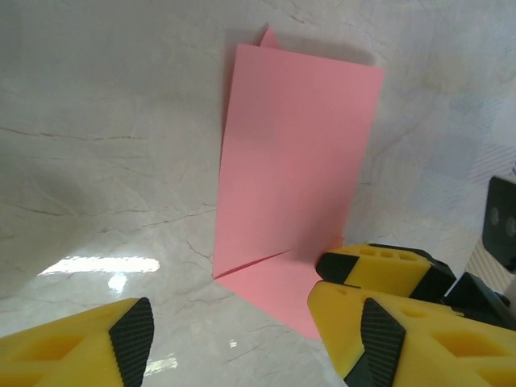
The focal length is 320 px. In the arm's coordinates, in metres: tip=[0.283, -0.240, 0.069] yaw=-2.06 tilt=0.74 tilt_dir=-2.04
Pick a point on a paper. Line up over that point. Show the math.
Paper: at (294, 154)
Where the gripper would land: (170, 243)
Error right in the picture ≈ 0.070 m
Error up in the picture ≈ 0.022 m
Picture right, in the arm's axes = (cos(yaw), sin(yaw)) = (cos(-2.06), sin(-2.06)) = (-0.470, -0.883)
Picture up, in the arm's axes = (-sin(yaw), cos(yaw)) = (0.883, -0.470)
Move = error right × picture right + error up × picture up = 0.070 × (-0.470, -0.883) + 0.022 × (0.883, -0.470) = (-0.013, -0.072) m
Goal = tip + move = (0.283, -0.240) + (-0.013, -0.072) = (0.270, -0.312) m
Length of the move = √((-0.013)² + (-0.072)²) = 0.073 m
Lined up before moving (within 0.02 m)? 0.073 ≥ 0.02, so no
